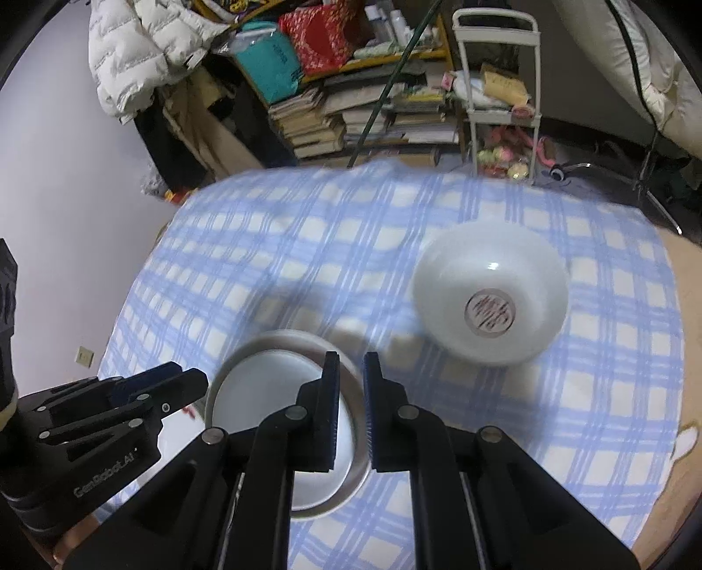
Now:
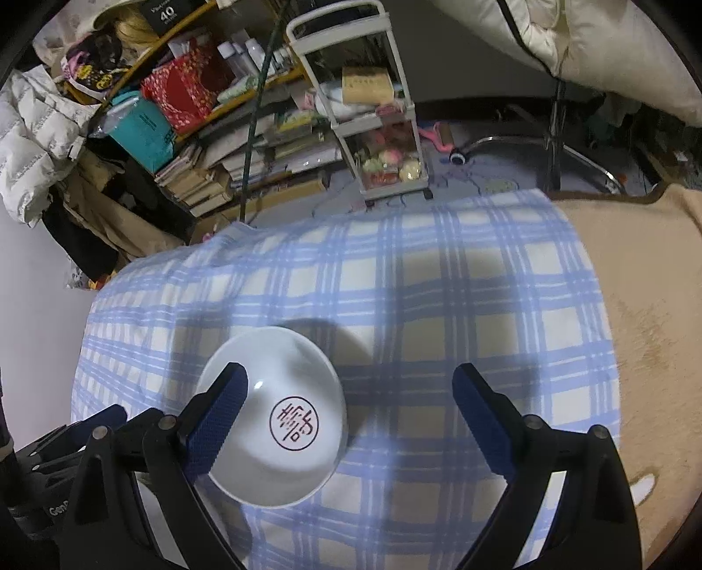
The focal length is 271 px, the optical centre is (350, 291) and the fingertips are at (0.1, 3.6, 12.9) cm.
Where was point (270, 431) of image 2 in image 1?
[464, 319]
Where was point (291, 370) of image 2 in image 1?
[515, 261]
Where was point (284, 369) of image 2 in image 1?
[508, 258]
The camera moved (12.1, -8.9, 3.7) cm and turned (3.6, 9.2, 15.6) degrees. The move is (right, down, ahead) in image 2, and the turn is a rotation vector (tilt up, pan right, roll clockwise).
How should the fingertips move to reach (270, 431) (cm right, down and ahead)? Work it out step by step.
Match in image 1: (464, 319)
Lens distortion: too large to triangulate
Depth by eye ≈ 17.6 cm
Right of the camera ≈ -6.0 cm
Down from the camera ≈ 10.5 cm
Offset = (right, down, depth) − fingertips = (-6.0, 10.5, 17.6) − (0.1, 3.6, 12.9) = (-6.1, 6.9, 4.7) cm
Would closing now pinch that exact spot? no
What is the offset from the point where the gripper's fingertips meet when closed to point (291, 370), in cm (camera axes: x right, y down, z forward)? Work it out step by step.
Match in image 1: (515, 261)
Lens distortion: too large to triangulate
Depth by eye ≈ 17.8 cm
Right of the camera ≈ -4.1 cm
Down from the camera ≈ 5.5 cm
Offset = (right, down, depth) − fingertips = (-4.1, 5.5, 17.8) − (0.1, 3.6, 12.9) = (-4.2, 1.9, 4.9) cm
Would closing now pinch that exact spot? no
